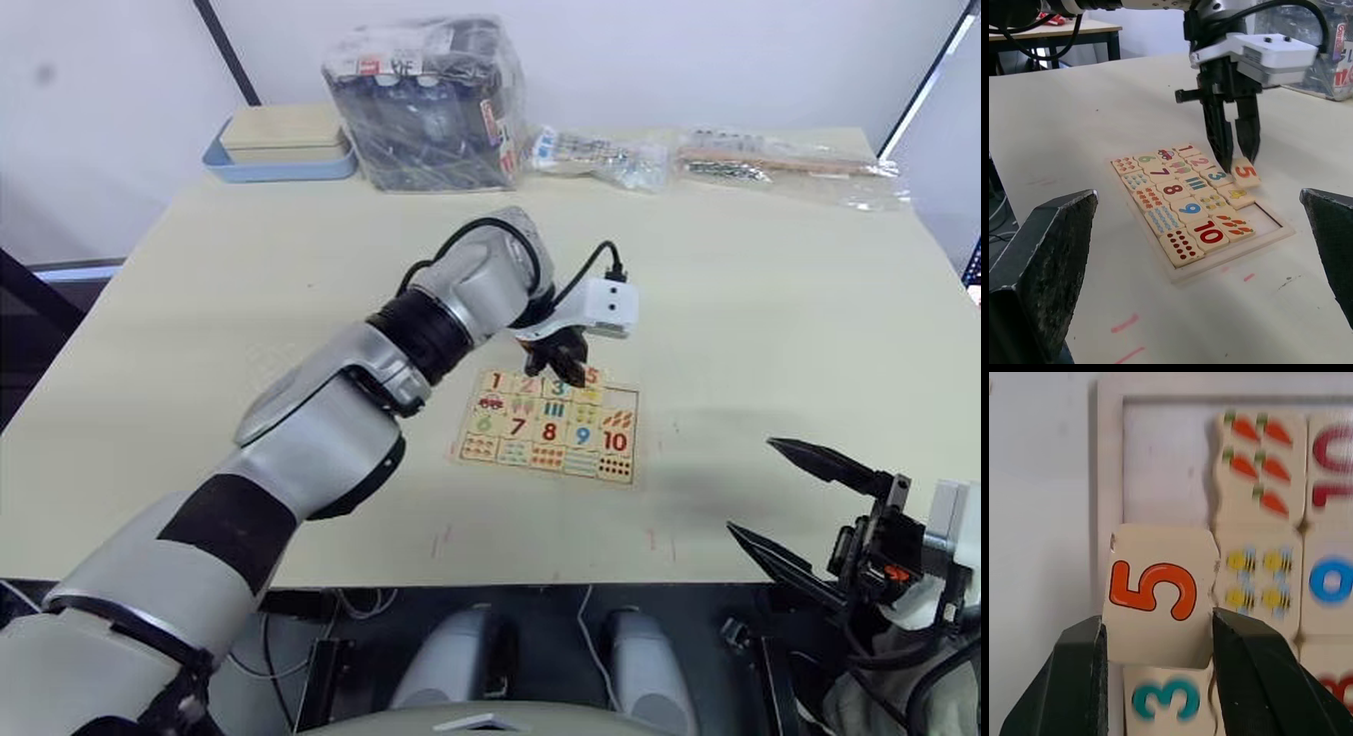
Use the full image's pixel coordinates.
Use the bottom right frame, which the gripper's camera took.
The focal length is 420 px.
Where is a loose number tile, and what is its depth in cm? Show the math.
Location: (1157, 593)
Opposite edges: (1154, 665), (1165, 525)
Size in the image = sqrt((1165 - 1154)^2 + (665 - 525)^2) = 140 px
Real size: about 3.3 cm
Depth = focal length * real size / size in the image = 420 * 3.3 / 140 = 9.9 cm
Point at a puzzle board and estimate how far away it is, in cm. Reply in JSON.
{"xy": [1103, 454], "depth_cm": 13.2}
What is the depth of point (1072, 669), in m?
0.073
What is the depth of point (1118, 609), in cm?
9.8
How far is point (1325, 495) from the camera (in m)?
0.130
